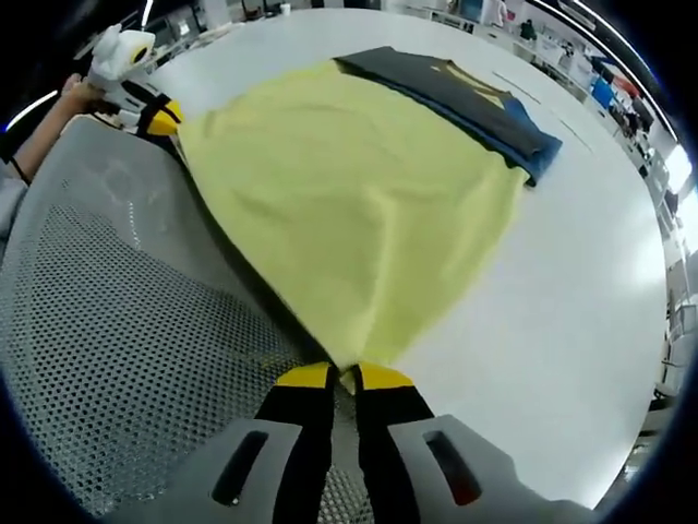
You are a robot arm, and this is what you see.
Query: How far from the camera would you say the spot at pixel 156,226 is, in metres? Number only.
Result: 0.17
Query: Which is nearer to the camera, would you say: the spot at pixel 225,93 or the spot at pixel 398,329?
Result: spot at pixel 398,329
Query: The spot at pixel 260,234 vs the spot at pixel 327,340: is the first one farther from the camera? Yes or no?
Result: Yes.
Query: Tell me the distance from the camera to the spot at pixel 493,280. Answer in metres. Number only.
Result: 0.14
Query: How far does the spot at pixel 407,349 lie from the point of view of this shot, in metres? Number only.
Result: 0.12
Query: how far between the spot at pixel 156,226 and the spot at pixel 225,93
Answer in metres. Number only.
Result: 0.25
